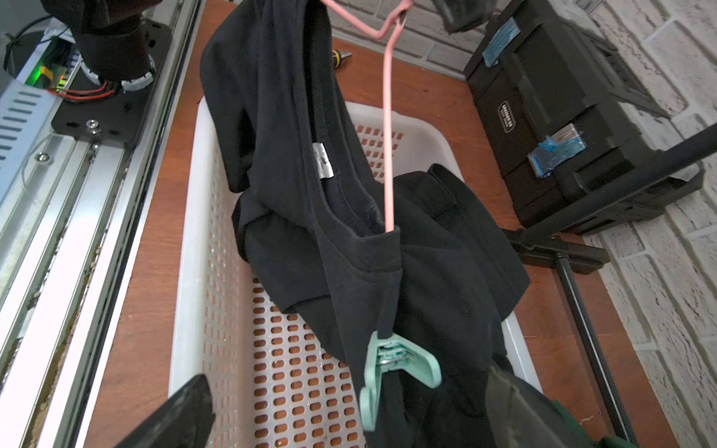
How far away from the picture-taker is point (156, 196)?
0.968 ft

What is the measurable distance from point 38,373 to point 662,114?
80.1cm

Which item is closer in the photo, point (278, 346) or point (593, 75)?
point (278, 346)

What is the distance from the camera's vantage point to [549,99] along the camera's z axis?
0.473 meters

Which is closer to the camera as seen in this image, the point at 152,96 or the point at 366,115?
the point at 366,115

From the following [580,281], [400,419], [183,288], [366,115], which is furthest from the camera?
[580,281]

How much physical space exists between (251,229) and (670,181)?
560mm

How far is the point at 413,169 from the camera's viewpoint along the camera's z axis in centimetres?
34.5

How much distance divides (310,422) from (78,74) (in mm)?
414

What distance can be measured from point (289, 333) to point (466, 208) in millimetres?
212

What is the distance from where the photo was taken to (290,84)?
0.216m

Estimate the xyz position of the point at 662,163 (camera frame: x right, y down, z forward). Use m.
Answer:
(0.308, -0.057, 0.296)

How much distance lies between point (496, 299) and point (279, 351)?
208 mm

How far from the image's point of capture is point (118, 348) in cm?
22.8

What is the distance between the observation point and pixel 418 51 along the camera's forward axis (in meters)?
0.683

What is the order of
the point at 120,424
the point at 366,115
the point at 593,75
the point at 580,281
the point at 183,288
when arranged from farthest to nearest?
the point at 580,281 > the point at 593,75 > the point at 366,115 > the point at 120,424 > the point at 183,288

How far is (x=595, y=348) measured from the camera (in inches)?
15.65

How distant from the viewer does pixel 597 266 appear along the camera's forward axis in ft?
1.604

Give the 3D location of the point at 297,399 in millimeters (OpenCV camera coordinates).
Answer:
(-56, 147, 251)

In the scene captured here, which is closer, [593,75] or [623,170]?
[623,170]

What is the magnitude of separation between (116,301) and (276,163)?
0.183 metres

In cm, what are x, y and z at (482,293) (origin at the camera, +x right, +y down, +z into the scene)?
(10.7, 5.6, 24.6)

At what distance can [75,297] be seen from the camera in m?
0.234
